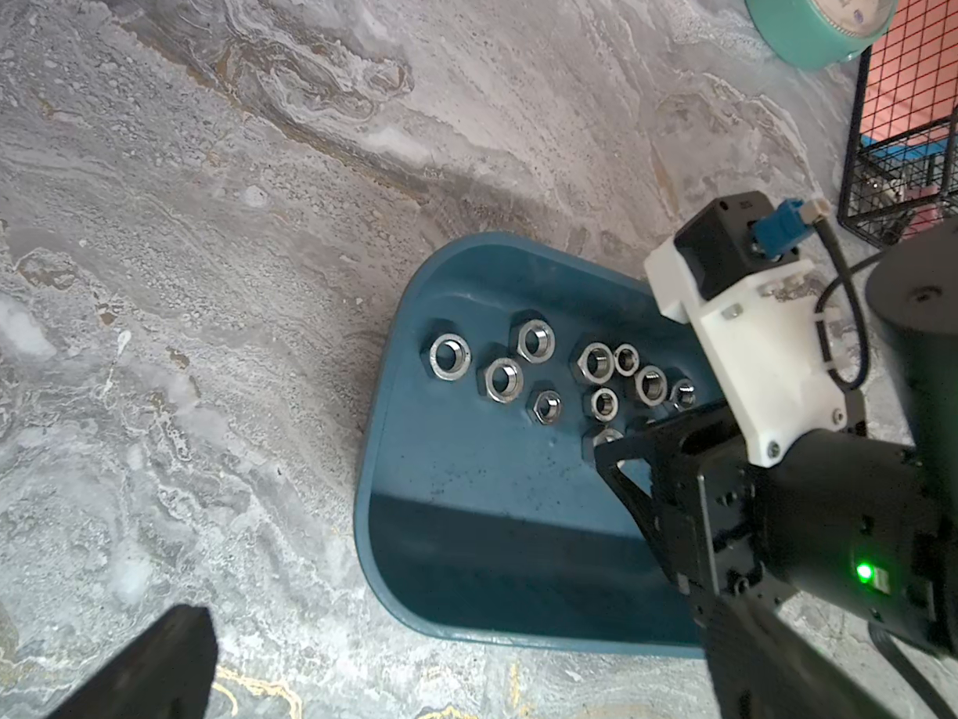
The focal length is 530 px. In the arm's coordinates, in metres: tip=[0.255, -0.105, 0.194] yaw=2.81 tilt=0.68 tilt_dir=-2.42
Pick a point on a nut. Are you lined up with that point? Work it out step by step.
Nut: at (451, 352)
Going straight down, the gripper lands at: (327, 466)
Offset right in the picture ≈ 0.065 m
Offset up in the picture ≈ 0.054 m
Picture right, in the arm's axes = (cos(yaw), sin(yaw)) = (cos(2.81), sin(2.81)) = (-0.946, 0.326)
Picture up, in the arm's axes = (-sin(yaw), cos(yaw)) = (-0.326, -0.946)
Move = offset right * picture right + offset up * picture up = 0.065 * (-0.946, 0.326) + 0.054 * (-0.326, -0.946) = (-0.079, -0.030) m
Target = tip + move = (0.255, -0.105) + (-0.079, -0.030) = (0.176, -0.135) m
Length of the move = sqrt((-0.079)^2 + (-0.030)^2) = 0.085 m
Lined up (within 0.02 m)? 0.085 >= 0.02, so no
